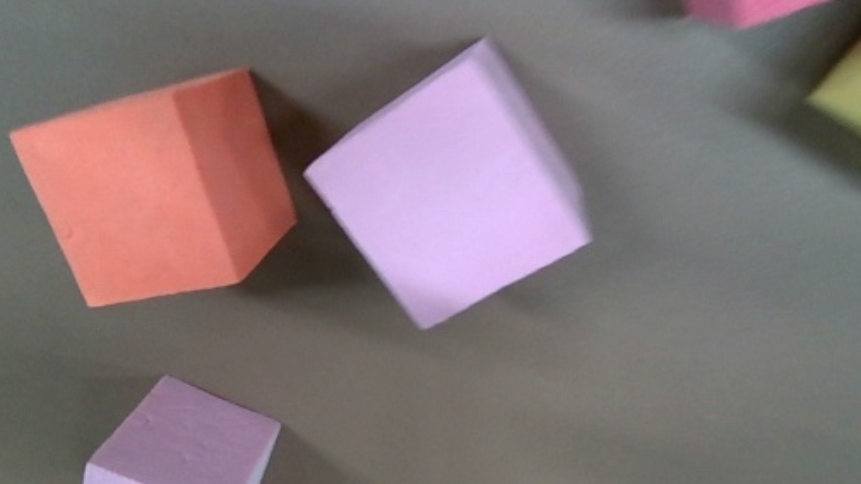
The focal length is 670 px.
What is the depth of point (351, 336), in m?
0.28
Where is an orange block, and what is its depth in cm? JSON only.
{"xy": [160, 188], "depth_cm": 20.2}
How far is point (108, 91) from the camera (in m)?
0.25
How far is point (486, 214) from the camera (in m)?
0.19
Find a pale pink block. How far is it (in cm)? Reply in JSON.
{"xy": [178, 467], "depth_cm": 27.0}
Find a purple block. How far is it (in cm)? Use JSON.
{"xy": [452, 192], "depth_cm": 18.6}
